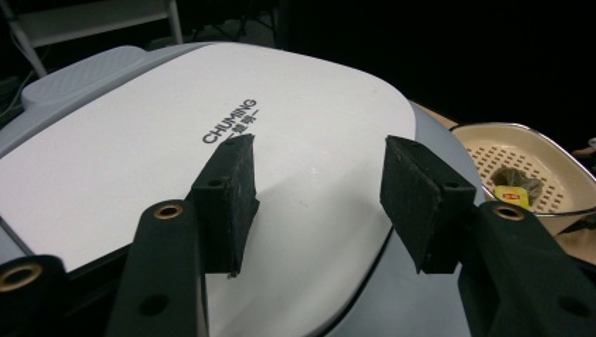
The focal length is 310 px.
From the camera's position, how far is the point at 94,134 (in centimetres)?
14.1

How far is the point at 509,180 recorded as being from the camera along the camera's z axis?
33.8cm

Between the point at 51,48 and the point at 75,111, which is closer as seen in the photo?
the point at 75,111

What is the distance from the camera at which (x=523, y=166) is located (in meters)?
0.372

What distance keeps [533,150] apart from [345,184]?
0.392 meters

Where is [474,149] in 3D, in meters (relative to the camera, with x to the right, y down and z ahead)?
(0.225, -0.025, 0.388)

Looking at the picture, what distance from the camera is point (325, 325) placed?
0.095m

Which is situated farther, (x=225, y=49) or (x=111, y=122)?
(x=225, y=49)

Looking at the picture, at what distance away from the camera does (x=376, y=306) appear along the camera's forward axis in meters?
0.095

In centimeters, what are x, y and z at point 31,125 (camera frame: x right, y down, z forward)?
(-12.4, -2.0, 14.1)

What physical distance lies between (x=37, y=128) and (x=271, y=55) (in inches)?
5.20

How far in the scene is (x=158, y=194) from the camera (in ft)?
0.333

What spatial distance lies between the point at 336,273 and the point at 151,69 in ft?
0.516

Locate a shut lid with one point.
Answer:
(211, 141)

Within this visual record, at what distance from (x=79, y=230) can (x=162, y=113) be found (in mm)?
82

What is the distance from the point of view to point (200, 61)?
0.189 meters

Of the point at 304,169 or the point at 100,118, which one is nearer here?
the point at 304,169

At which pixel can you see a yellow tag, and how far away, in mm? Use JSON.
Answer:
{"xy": [512, 193], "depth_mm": 325}

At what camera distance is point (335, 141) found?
5.31 inches
